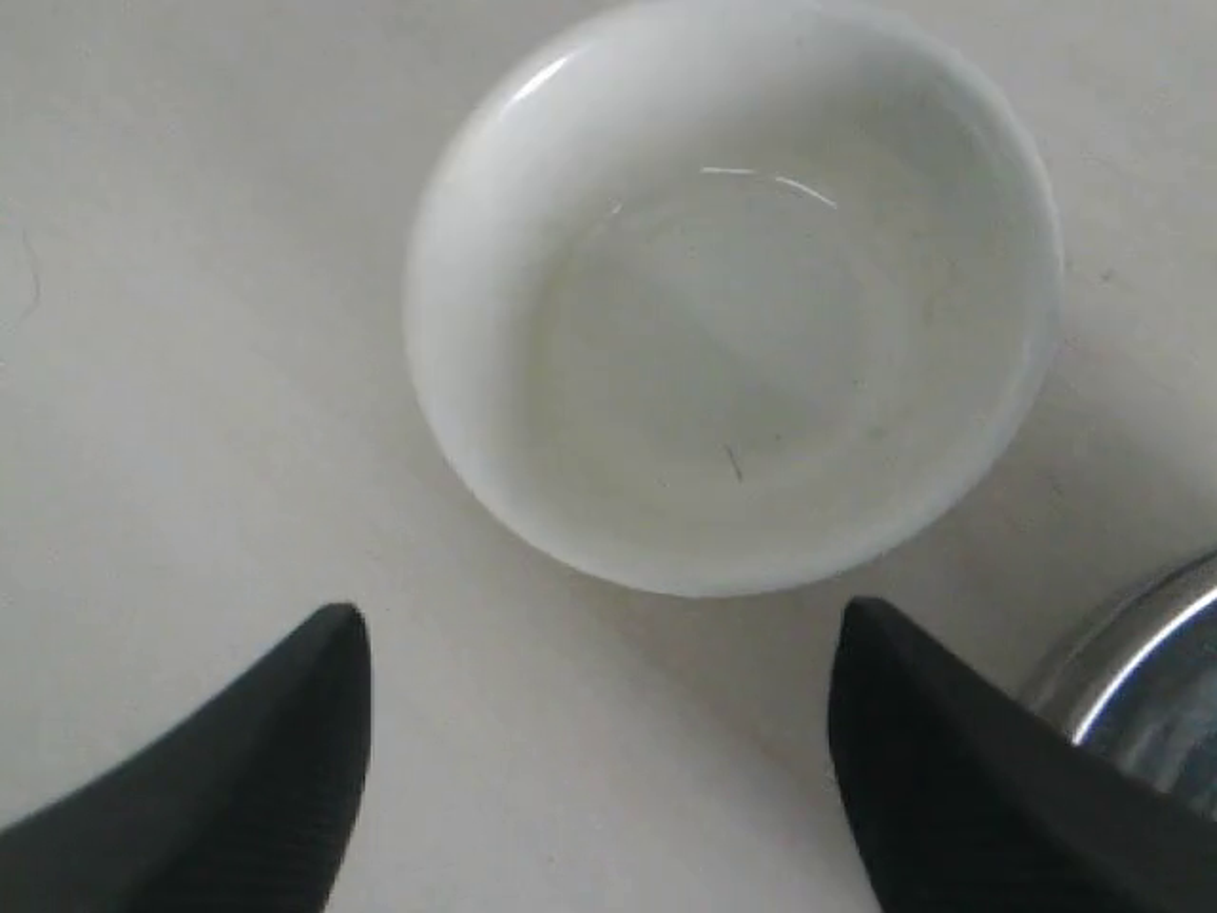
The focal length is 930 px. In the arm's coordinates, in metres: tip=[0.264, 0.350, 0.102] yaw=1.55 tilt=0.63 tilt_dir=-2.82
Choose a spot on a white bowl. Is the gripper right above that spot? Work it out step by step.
White bowl: at (734, 286)
Spot straight below the gripper: (697, 659)
Offset right in the picture ≈ 0.009 m
Offset up in the picture ≈ 0.091 m
Picture right, in the arm's axes = (cos(yaw), sin(yaw)) = (cos(1.55), sin(1.55)) = (0.021, 1.000)
Picture up, in the arm's axes = (-sin(yaw), cos(yaw)) = (-1.000, 0.021)
Move = offset right × picture right + offset up × picture up = 0.009 × (0.021, 1.000) + 0.091 × (-1.000, 0.021) = (-0.091, 0.011) m
Goal = tip + move = (0.264, 0.350) + (-0.091, 0.011) = (0.173, 0.361) m
Length of the move = √((-0.091)² + 0.011²) = 0.092 m
Lined up (within 0.02 m)? 0.092 ≥ 0.02, so no
